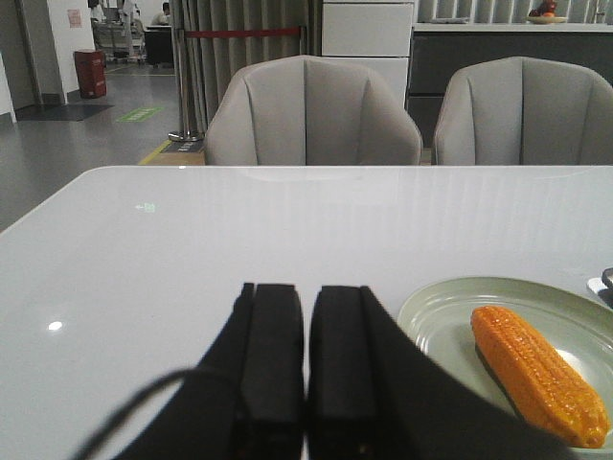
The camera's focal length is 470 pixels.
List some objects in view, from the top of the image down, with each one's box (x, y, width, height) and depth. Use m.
1. beige upholstered chair: [204, 56, 218, 110]; 1.132 m
2. beige upholstered chair: [433, 57, 180, 108]; 1.149 m
3. light green plate: [397, 277, 216, 182]; 0.414 m
4. black object: [241, 285, 64, 175]; 0.079 m
5. black object: [307, 287, 69, 173]; 0.075 m
6. black object: [360, 288, 217, 172]; 0.066 m

